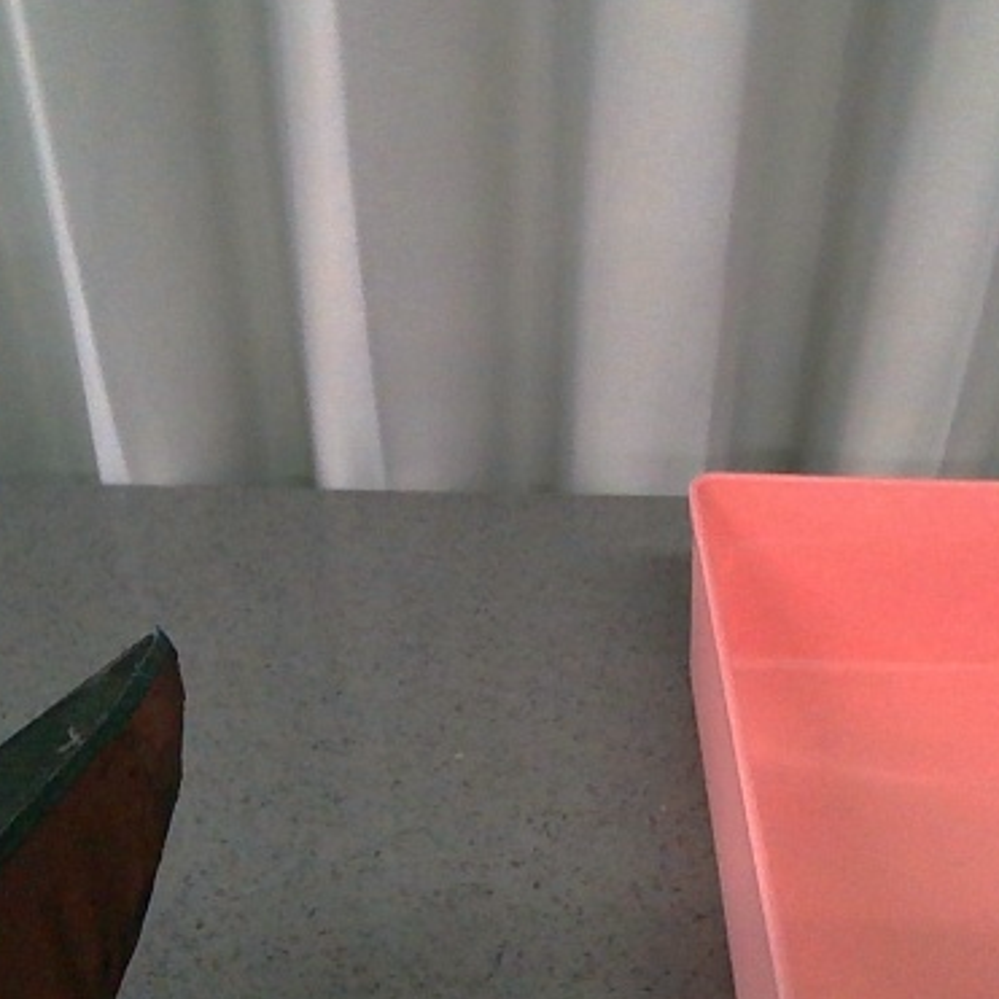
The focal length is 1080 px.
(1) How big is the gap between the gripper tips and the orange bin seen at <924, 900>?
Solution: I estimate 0.36 meters.
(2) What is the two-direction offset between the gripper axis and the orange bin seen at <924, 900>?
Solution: It's 0.14 meters right and 0.28 meters down.
